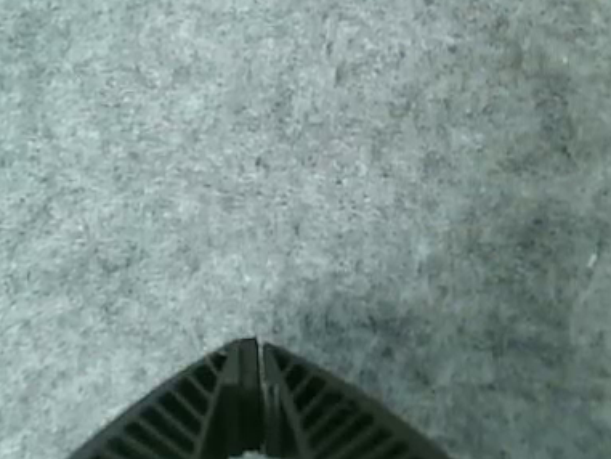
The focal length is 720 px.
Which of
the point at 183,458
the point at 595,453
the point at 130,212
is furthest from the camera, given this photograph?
the point at 130,212

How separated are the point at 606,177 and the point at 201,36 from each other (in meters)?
0.101

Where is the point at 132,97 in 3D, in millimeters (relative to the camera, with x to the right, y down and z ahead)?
(-42, -32, 175)

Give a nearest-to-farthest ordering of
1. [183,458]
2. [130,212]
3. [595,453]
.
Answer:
1. [183,458]
2. [595,453]
3. [130,212]

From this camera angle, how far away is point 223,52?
177 mm

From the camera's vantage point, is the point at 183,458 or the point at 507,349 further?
the point at 507,349

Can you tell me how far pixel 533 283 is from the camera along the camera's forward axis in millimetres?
157

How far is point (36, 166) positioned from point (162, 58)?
0.130 ft

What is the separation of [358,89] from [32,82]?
0.260 ft

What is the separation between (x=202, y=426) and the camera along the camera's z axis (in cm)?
10.3

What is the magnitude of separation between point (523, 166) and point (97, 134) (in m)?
0.100

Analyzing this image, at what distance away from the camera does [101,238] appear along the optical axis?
0.541ft

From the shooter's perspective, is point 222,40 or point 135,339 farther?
point 222,40

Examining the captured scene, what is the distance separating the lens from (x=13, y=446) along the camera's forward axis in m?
0.152

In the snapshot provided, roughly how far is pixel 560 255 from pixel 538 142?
0.089 feet

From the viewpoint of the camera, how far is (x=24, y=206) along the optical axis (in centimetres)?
16.8

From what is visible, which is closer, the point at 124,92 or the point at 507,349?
the point at 507,349

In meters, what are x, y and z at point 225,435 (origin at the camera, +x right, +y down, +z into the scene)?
(-0.012, 0.032, 0.111)

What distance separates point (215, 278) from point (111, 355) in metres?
0.028

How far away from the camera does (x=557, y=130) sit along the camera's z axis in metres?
0.167

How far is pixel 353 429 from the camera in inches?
4.07

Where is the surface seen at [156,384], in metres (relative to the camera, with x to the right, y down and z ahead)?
(-0.032, 0.033, 0.153)

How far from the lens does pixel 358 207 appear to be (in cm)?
16.4
